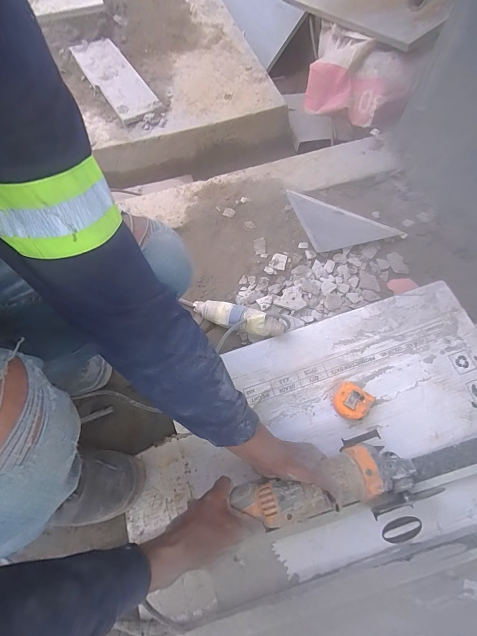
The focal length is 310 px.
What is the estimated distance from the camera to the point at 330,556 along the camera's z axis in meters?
0.49

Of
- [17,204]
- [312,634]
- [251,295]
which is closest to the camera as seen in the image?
[17,204]

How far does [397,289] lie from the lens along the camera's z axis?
2.183 feet

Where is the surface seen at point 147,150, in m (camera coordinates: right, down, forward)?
(-0.295, -0.542, 1.010)

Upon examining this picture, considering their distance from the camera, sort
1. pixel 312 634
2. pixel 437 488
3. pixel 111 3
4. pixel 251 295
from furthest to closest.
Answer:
1. pixel 111 3
2. pixel 251 295
3. pixel 437 488
4. pixel 312 634

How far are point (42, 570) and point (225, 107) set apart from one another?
1.17 meters

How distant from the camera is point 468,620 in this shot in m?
0.43

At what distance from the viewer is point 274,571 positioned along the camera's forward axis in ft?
1.59

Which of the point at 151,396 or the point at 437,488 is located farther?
the point at 437,488

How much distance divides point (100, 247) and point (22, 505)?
0.16 m

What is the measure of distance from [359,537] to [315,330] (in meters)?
0.34

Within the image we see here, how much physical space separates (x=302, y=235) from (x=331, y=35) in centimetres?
69.7

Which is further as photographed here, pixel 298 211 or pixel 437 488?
pixel 298 211

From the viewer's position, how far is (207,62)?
1.11 m

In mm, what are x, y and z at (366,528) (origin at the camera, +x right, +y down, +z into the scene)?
(202, 331, 493)

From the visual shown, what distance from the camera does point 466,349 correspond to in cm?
58.0

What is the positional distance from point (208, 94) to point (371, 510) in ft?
4.03

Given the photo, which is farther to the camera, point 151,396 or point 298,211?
point 298,211

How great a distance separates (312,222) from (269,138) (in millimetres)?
519

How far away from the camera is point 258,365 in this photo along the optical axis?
1.915 ft

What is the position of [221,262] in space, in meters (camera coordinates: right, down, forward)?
(-0.039, -0.129, 0.733)

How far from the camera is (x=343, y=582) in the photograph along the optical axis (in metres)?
0.46

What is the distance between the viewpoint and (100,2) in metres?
1.07
